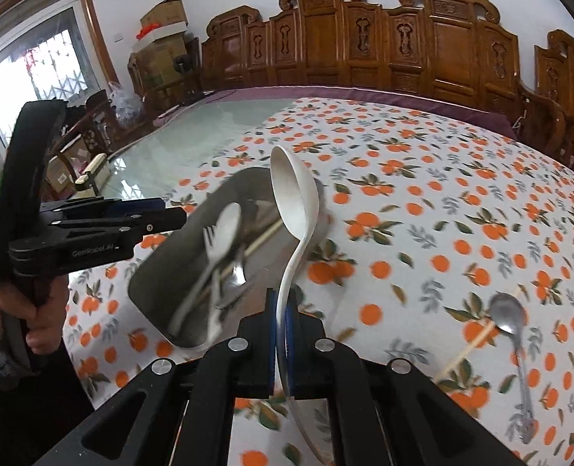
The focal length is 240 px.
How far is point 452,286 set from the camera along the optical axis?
196 mm

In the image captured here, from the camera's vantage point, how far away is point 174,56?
56.15 inches

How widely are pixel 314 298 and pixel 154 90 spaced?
1.894 meters

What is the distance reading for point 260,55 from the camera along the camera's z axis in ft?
4.222

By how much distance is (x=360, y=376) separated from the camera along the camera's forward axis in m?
0.062

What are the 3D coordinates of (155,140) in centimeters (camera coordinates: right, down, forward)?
(-43.5, -30.8, 68.5)

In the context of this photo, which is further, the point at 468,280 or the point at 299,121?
the point at 299,121

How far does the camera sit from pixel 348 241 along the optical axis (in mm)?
259

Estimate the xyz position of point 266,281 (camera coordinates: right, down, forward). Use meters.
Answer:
(-0.020, 0.048, 0.239)

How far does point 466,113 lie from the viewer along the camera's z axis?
737 mm

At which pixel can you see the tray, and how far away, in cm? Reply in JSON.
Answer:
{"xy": [151, 283], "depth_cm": 22.3}

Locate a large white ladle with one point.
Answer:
(294, 195)

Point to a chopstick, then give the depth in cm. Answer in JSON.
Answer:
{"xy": [471, 346], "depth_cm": 15.0}

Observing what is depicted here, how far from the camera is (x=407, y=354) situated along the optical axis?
16.5 cm

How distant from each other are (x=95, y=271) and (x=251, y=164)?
322 mm

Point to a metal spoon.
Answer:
[510, 314]

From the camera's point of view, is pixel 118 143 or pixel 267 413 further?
pixel 118 143

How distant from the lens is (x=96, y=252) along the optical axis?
0.108 m

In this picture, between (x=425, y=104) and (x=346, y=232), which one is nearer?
(x=346, y=232)

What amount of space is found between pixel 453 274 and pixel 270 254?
19.6 centimetres

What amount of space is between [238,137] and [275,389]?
49.9 cm
